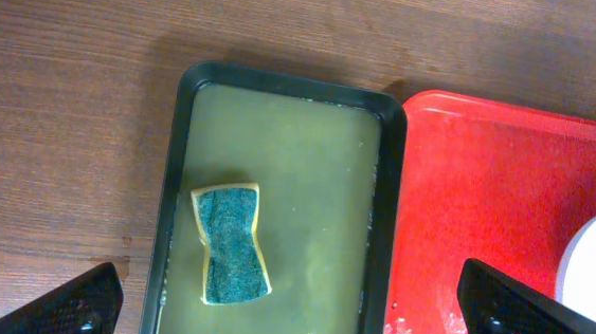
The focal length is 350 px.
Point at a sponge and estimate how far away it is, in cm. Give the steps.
Location: (235, 280)
Endpoints: (223, 185), (238, 302)
Size in pixels = √((238 - 223)² + (302 - 185)²) = 118 px
Real size ≈ 9.3 cm
Depth = focal length · real size / size in pixels = 350 · 9.3 / 118 = 27.6 cm
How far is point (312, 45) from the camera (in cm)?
32.6
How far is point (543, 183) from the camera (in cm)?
35.5
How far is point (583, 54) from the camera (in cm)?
37.8
